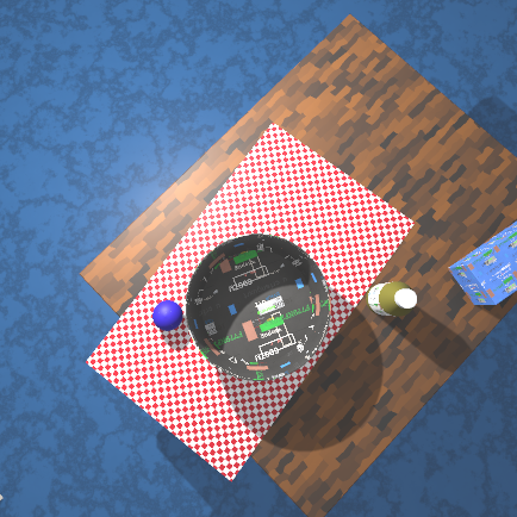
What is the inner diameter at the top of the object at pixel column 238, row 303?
~23.0 centimeters
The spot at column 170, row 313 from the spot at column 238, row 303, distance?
~12.7 centimeters
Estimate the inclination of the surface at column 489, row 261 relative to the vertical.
~90 deg
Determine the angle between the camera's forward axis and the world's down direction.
~6 deg
